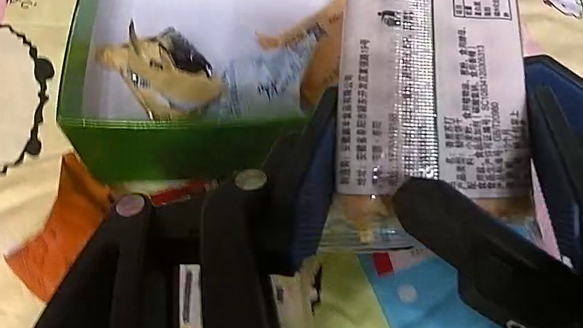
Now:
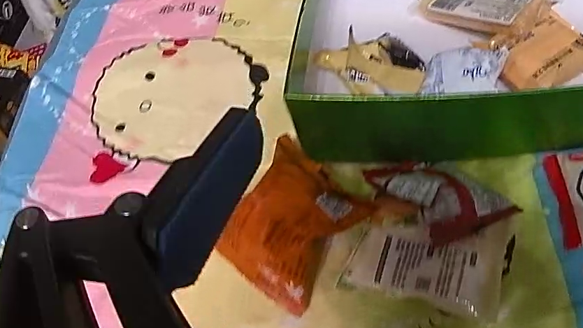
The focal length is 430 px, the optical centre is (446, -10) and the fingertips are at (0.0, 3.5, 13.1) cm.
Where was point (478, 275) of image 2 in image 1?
[287, 310]
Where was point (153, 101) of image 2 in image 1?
out of view
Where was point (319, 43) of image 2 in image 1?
[102, 34]
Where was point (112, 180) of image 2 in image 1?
out of view
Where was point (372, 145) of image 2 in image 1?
[160, 163]
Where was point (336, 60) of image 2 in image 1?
[118, 59]
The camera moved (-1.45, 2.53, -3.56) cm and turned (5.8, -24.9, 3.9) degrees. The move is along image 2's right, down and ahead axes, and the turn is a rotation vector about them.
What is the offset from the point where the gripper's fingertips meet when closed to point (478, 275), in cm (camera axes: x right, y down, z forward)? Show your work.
In image 1: (287, 310)
Lens distortion: too large to triangulate
Estimated depth ~ 19.1 cm
Right of the camera ~ 1.7 cm
Down from the camera ~ 15.1 cm
From the fingertips = (right, down, depth) - fingertips = (1.7, 15.1, 19.1) - (0.0, 3.5, 13.1) = (1.7, 11.6, 6.0) cm
Between the fingers? no
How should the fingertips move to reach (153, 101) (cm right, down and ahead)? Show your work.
In image 1: out of view, so can't triangulate
Estimated depth ~ 26.0 cm
Right of the camera ~ -22.1 cm
Down from the camera ~ 8.3 cm
From the fingertips = (right, down, depth) - fingertips = (-22.1, 8.3, 26.0) - (0.0, 3.5, 13.1) = (-22.1, 4.8, 12.9) cm
Between the fingers? no
